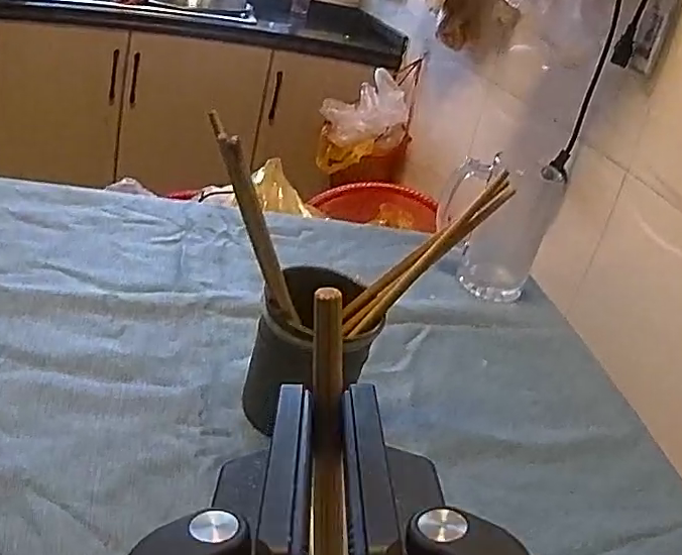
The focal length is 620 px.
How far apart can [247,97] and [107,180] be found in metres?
0.449

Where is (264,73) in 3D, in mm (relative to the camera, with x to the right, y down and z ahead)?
(-196, -527, 1538)

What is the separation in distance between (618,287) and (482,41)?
64.1 centimetres

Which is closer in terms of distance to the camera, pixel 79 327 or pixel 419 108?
pixel 79 327

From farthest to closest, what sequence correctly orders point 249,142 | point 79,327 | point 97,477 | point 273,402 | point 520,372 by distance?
point 249,142, point 520,372, point 79,327, point 273,402, point 97,477

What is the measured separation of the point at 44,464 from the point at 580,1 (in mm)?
848

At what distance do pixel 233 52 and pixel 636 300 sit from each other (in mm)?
1172

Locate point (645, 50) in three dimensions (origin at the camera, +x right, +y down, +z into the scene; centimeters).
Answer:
(40.0, -29.0, 70.4)

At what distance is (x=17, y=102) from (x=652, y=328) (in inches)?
59.88

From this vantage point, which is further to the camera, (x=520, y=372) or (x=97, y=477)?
(x=520, y=372)

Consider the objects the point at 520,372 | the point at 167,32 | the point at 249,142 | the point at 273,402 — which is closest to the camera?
the point at 273,402

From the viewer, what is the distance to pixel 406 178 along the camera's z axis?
150.5cm

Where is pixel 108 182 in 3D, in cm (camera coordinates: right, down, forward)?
(-63.6, -25.7, 160.5)

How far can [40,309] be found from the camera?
47.3 cm

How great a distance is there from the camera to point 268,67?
153.3 centimetres

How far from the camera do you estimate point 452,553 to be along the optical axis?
75mm

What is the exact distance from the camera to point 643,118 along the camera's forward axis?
2.385 feet

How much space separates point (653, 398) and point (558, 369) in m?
0.195

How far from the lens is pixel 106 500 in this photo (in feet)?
1.121

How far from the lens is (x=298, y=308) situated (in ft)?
1.413

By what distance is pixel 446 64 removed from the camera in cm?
132.4

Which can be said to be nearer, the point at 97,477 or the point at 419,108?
the point at 97,477

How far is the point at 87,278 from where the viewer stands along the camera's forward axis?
531mm
